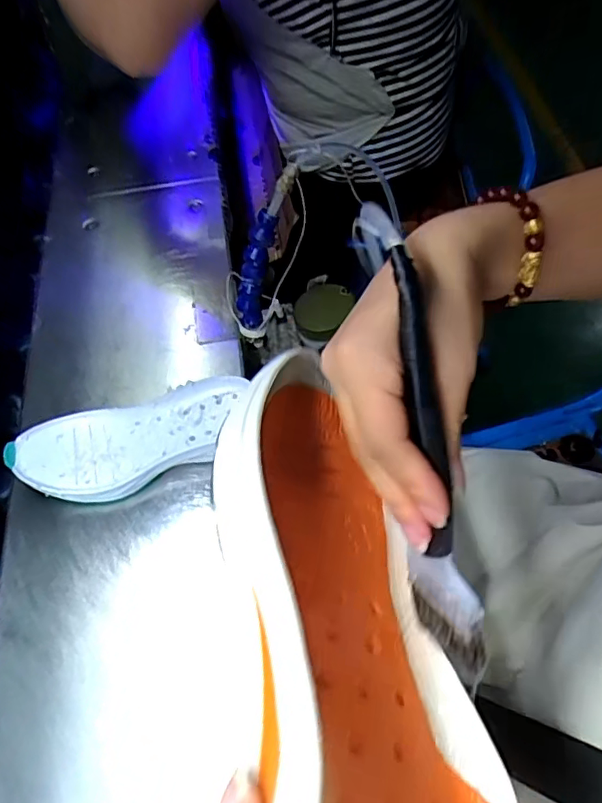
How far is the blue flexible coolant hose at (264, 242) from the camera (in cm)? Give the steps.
Edge pixels: (287, 163), (250, 332)
True span across the view ≈ 15.8 cm
Span in the image = √((287 - 250)² + (332 - 163)²) = 173 px
Focal length ≈ 530 px
Distance = focal length × true span / span in the image = 530 × 15.8 / 173 = 48.4 cm
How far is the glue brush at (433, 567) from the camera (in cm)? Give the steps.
Edge pixels: (369, 203), (465, 686)
True span across the view ≈ 19.5 cm
Span in the image = √((465 - 369)² + (686 - 203)²) = 492 px
Distance = focal length × true span / span in the image = 530 × 19.5 / 492 = 21.0 cm
